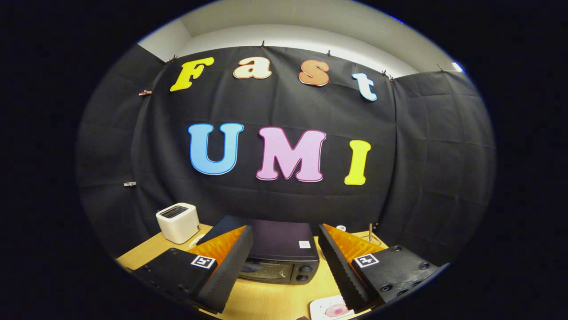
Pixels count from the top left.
A straight line from the toaster oven @ (278, 255) to the white toaster @ (178, 222) would be 17 inches long.
Looking at the white toaster @ (178, 222) and the toaster oven @ (278, 255), the one further back is the white toaster.
The camera is separated from the spot at pixel (234, 251) by 3 inches.
The estimated depth of the spot at pixel (191, 134) from the camera is 27 inches.
The camera is separated from the spot at pixel (319, 138) by 30 inches.
The range from the camera to the spot at pixel (384, 216) is 34 inches.
